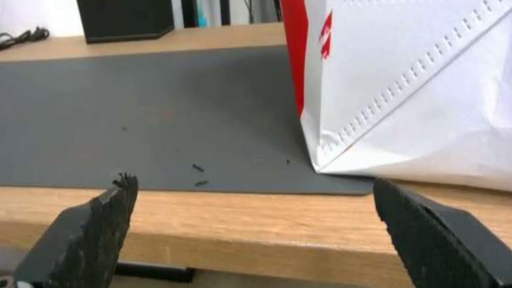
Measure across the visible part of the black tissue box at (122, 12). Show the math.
Actual size ≈ 23.0 cm
Edge pixels: (81, 17), (172, 7)
Size in the image = √((172 - 81)² + (17 - 7)²) = 92 px
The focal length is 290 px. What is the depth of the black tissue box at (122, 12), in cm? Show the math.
Distance = focal length × actual size / size in the image = 290 × 23.0 / 92 = 72.5 cm
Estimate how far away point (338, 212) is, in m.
0.223
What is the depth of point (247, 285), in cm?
121.8
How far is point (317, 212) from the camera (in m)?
0.225
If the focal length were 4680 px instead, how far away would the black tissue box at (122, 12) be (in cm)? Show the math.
Distance = focal length × actual size / size in the image = 4680 × 23.0 / 92 = 1170.0 cm
